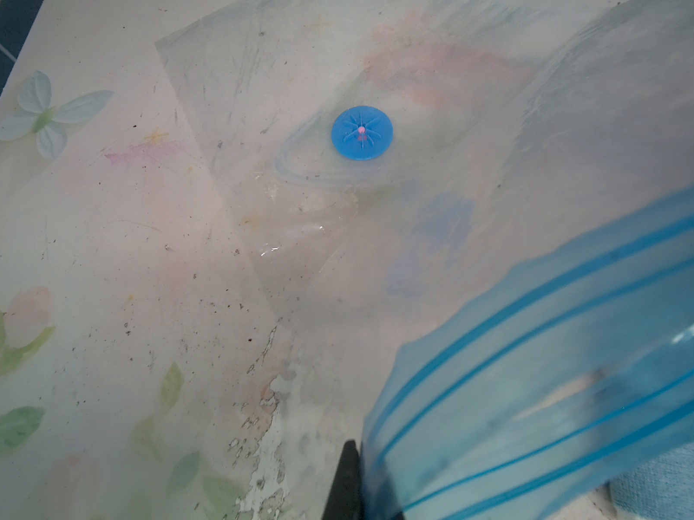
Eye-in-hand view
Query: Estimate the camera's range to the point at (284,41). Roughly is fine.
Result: around 31 cm
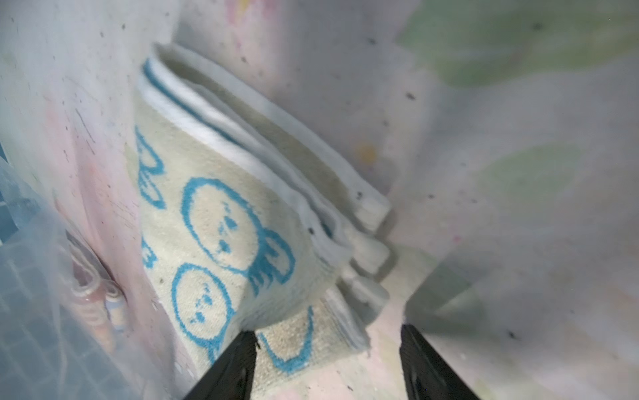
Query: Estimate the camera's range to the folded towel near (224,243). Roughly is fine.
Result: around 11 cm
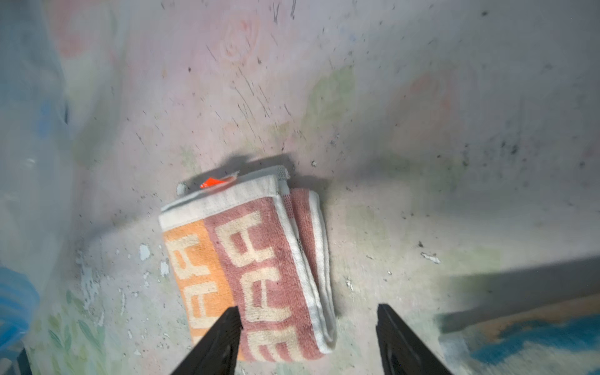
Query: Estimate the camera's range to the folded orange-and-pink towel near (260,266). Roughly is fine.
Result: around 16 cm
